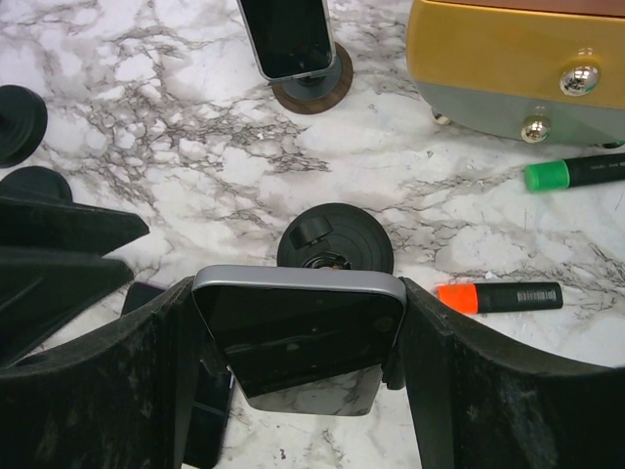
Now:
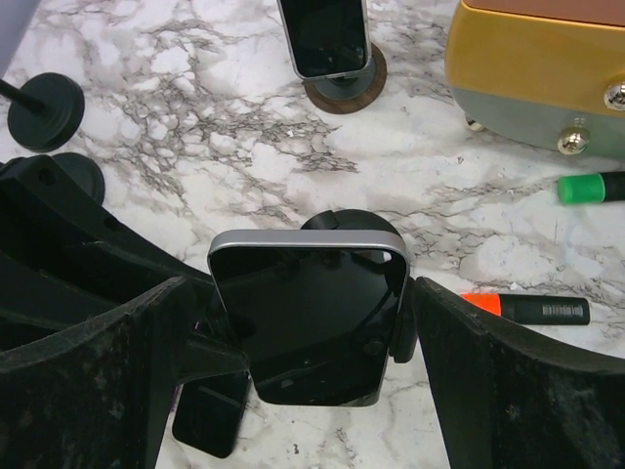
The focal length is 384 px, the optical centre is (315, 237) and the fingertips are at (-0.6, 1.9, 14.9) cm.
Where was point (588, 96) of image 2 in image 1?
[546, 84]
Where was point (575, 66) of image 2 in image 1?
[530, 55]
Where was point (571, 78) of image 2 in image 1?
[528, 67]
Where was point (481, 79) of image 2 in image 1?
[443, 72]
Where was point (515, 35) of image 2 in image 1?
[470, 26]
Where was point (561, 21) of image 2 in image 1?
[511, 10]
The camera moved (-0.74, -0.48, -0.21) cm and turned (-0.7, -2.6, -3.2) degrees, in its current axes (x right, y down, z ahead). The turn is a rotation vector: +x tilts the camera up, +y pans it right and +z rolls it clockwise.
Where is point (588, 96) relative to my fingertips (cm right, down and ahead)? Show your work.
Match in image 1: (546, 84)
Lens distortion: small
With the camera's turn undone = (546, 84) rotated by (0.7, 2.6, 3.2) degrees = (580, 88)
Parallax in x = 580 − 588 = -8 px, too small to triangulate
Depth ≈ 26.1 cm
Right of the camera ≈ 18.8 cm
Down from the camera ≈ -9.7 cm
Offset = (right, down, depth) − fingertips = (18.8, -9.7, 26.1) − (-0.6, 1.9, 14.9) = (19.4, -11.6, 11.2) cm
Between the fingers? no
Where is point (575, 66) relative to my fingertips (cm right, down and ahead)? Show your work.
Match in image 1: (530, 55)
Lens distortion: small
With the camera's turn undone = (530, 55) rotated by (0.7, 2.6, 3.2) degrees = (565, 57)
Parallax in x = 565 − 575 = -10 px
Pixels from centre = 565 − 315 = 250 px
Depth = (focal length × move right − pixels from centre × move ahead) ÷ parallax = (384 × (-0.74) − 250 × (-0.21)) ÷ (-10) = (-284.16 − (-52.5)) ÷ (-10) = -231.66 ÷ (-10) = 23.2 cm
Right of the camera ≈ 16.0 cm
Down from the camera ≈ -10.5 cm
Offset = (right, down, depth) − fingertips = (16.0, -10.5, 23.2) − (-0.6, 1.9, 14.9) = (16.6, -12.4, 8.3) cm
Between the fingers? no
